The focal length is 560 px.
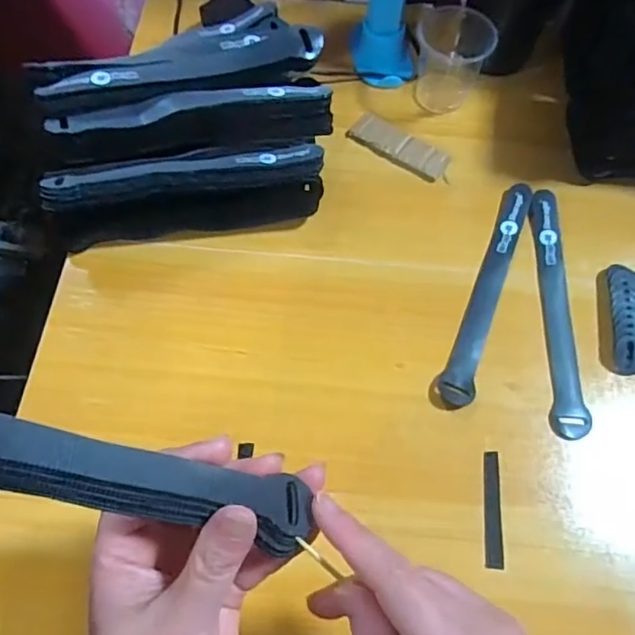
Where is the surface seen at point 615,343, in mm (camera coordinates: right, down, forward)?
(220, 19, 416)

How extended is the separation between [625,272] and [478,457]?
7.78 inches

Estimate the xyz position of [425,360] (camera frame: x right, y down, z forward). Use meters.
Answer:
(0.079, 0.031, 0.410)

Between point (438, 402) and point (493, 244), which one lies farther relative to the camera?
point (493, 244)

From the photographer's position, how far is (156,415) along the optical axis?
14.91 inches

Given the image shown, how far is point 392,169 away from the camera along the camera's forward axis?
498 mm

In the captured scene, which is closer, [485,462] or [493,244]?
[485,462]

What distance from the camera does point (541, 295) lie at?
43.9 cm

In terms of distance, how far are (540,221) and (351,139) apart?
0.179 metres

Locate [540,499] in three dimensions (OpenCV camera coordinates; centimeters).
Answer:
(14.5, 11.8, 36.7)

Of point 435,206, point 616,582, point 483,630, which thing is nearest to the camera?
point 483,630

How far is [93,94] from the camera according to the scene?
0.397 m

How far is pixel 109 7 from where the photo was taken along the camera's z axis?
27.74 inches

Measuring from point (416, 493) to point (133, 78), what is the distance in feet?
1.165

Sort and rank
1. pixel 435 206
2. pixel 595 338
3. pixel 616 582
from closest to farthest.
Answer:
1. pixel 616 582
2. pixel 595 338
3. pixel 435 206

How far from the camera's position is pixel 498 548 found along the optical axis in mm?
355

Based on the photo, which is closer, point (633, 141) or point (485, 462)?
point (485, 462)

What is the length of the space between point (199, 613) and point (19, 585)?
19.8 cm

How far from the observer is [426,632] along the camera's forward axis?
206 mm

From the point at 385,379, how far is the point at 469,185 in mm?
198

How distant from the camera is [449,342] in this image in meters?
0.417

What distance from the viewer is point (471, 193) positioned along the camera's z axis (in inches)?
19.12

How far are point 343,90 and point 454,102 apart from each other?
0.108 m
